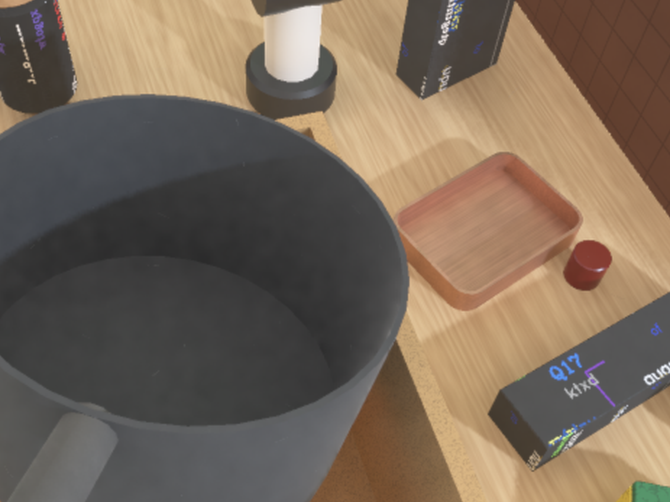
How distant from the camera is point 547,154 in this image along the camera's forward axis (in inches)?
29.03

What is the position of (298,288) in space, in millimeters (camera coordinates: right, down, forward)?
(-21, 21, 491)

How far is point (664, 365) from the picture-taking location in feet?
1.900

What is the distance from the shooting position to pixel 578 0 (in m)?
0.977

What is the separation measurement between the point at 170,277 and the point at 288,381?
0.096 metres

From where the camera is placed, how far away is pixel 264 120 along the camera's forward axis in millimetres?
442

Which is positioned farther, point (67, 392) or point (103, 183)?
point (103, 183)

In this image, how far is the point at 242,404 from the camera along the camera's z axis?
0.450 m

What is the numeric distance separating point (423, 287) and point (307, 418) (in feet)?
1.101

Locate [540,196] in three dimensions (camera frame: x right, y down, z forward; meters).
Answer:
(0.164, -0.044, 0.700)

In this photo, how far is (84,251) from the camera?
19.06 inches

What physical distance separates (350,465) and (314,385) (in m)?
0.113

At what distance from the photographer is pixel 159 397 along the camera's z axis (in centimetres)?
44.1

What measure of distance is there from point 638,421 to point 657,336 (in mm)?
60

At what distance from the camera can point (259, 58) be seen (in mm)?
733

